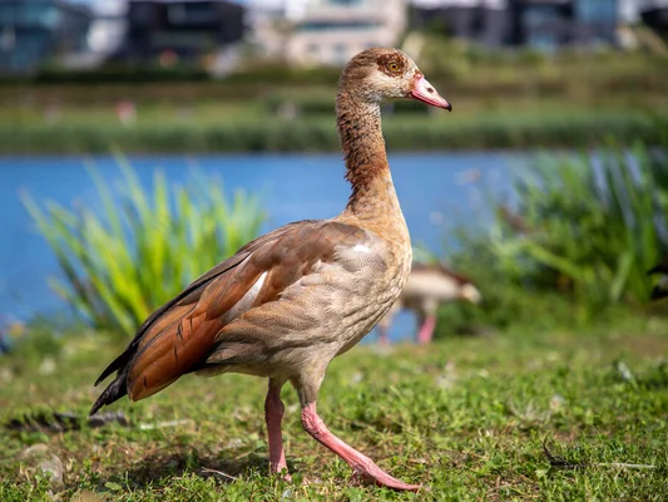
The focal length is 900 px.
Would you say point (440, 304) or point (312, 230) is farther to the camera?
point (440, 304)

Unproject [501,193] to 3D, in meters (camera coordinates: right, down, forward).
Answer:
(2.62, -0.89, 14.06)

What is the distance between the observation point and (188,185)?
10527 mm

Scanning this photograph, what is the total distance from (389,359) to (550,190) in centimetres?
392

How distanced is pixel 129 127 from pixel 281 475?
3800 centimetres

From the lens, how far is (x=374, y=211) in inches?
165

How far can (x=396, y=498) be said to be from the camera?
141 inches

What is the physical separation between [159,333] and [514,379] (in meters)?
2.69

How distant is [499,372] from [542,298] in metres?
4.33

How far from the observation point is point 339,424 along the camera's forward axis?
4719mm

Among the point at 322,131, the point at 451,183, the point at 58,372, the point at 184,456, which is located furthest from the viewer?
the point at 322,131

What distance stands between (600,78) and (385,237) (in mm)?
51195

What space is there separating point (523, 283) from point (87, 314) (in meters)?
5.16

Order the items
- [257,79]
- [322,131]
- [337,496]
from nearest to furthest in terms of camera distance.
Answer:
[337,496] → [322,131] → [257,79]

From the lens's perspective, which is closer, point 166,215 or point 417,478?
point 417,478

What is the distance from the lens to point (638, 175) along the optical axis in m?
10.7

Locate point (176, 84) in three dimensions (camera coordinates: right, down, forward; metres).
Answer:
(-11.21, -11.79, 64.02)

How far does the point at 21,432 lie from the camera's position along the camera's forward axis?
16.5 ft

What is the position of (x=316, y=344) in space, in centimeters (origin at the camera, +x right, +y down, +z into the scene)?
(-7, 40, 383)

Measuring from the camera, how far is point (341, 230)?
13.1 ft

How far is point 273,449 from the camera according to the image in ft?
13.2

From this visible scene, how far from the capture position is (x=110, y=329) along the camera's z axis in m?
9.86

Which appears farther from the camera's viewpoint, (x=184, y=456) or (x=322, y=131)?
(x=322, y=131)
